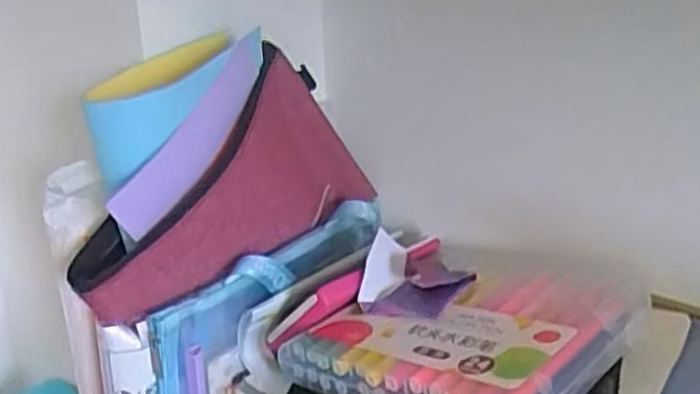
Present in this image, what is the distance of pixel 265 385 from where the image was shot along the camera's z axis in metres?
0.523

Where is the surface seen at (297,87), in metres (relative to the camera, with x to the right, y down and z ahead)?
(-0.039, -0.082, 0.552)

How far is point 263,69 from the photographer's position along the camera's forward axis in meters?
0.506

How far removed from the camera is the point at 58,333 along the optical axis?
810 millimetres

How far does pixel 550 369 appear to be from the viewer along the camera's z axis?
1.344 ft

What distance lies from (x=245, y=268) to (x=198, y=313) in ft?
0.147

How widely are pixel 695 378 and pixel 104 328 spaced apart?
0.368 metres

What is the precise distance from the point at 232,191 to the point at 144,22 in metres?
0.290

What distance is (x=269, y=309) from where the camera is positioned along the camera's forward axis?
52.4 centimetres

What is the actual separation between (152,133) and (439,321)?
8.57 inches

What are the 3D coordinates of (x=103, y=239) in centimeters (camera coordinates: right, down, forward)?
(-16.0, 2.8, 47.8)

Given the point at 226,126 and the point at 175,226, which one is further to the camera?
the point at 226,126

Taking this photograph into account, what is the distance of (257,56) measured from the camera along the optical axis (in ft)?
1.612

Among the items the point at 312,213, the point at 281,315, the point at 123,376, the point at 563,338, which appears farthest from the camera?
the point at 312,213

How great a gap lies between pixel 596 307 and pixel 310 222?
0.227 meters

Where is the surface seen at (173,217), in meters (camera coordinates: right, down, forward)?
(-0.111, 0.013, 0.463)

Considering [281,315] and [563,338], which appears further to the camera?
[281,315]

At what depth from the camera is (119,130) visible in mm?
433

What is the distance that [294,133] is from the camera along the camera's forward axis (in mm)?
549

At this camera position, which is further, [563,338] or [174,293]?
[174,293]

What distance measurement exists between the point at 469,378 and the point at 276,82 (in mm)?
244

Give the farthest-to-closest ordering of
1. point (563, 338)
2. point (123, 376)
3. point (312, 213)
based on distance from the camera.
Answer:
point (312, 213) → point (123, 376) → point (563, 338)

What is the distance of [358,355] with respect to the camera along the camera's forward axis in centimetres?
46.9
